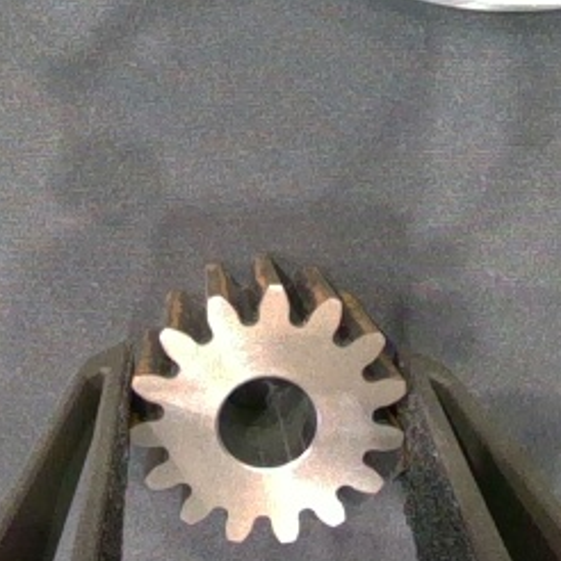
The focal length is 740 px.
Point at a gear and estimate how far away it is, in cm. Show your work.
Position in the image: (261, 361)
Endpoints: (144, 400), (397, 400)
Size in pixels = 397 - 144 = 253 px
Real size: about 3.8 cm
Distance from the camera = focal length * real size / size in pixels = 740 * 3.8 / 253 = 11.1 cm
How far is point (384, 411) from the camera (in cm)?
11.6
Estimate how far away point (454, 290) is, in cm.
13.0
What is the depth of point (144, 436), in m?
0.112
